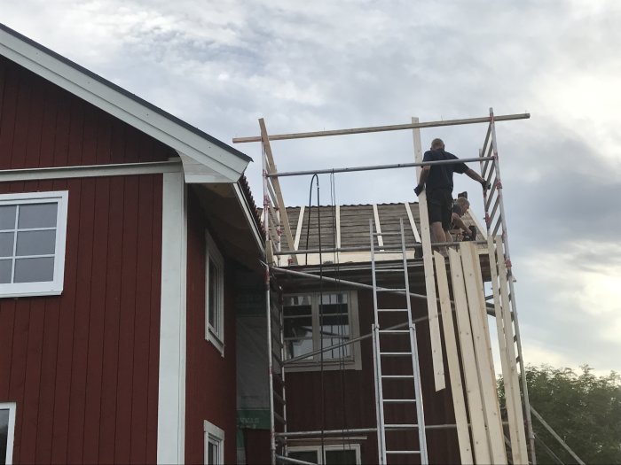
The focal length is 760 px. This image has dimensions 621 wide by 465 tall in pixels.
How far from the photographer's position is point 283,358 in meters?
11.6

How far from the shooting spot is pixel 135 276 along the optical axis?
8539 mm

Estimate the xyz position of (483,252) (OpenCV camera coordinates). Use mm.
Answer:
(2562, 301, 11273)

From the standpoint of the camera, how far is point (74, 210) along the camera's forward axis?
885cm

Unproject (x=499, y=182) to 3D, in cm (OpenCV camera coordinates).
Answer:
(275, -72, 1109)

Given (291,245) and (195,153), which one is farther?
(291,245)

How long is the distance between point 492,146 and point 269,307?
162 inches

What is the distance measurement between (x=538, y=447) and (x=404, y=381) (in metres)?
9.94

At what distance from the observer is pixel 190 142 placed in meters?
8.60

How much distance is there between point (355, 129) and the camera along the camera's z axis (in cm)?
1155

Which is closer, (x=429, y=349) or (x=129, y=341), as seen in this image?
(x=129, y=341)

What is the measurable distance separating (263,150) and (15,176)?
3856 millimetres

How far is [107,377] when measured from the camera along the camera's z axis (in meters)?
8.21

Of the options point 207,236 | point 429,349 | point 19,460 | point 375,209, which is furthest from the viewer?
point 375,209

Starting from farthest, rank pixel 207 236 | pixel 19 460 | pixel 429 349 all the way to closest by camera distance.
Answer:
pixel 429 349, pixel 207 236, pixel 19 460

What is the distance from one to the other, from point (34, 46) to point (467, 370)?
21.5 feet

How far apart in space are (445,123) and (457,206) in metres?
1.69

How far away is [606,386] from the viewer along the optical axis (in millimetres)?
22297

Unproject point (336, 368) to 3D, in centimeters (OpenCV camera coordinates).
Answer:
(41, 216, 1205)

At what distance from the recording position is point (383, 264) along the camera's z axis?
37.7 feet

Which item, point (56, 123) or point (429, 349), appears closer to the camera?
point (56, 123)

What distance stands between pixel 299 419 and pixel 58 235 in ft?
16.3

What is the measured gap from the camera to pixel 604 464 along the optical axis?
20297mm
